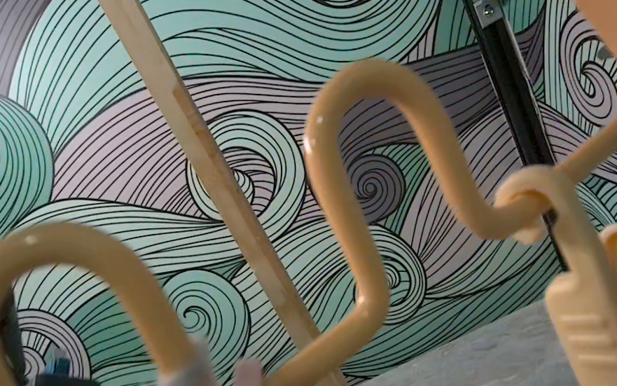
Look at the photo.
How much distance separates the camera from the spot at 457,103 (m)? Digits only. 0.657
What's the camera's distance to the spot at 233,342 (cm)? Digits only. 74.2
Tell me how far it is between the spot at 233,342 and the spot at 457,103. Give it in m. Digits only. 0.475
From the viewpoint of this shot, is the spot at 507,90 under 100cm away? Yes.
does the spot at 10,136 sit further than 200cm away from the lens No.
